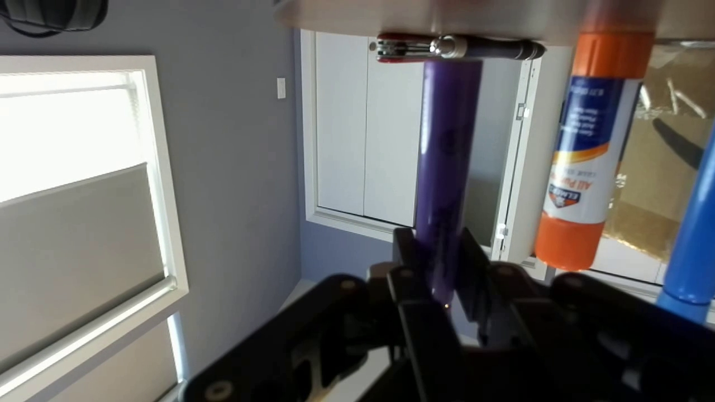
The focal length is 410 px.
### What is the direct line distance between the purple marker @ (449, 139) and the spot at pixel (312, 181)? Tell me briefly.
I get 8.5 ft.

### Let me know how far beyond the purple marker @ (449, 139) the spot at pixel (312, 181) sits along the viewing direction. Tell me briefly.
8.4 ft more distance.

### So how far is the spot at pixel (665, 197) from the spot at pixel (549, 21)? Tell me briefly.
I'd say 0.4 ft.

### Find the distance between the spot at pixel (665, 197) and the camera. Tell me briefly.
Close to 0.7 ft.

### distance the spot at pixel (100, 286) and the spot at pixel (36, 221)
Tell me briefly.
Somewhere around 1.2 ft.

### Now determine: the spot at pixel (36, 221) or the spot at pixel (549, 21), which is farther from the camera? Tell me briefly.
The spot at pixel (36, 221) lies farther out.

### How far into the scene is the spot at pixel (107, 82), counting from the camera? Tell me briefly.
Roughly 5.1 ft from the viewpoint.

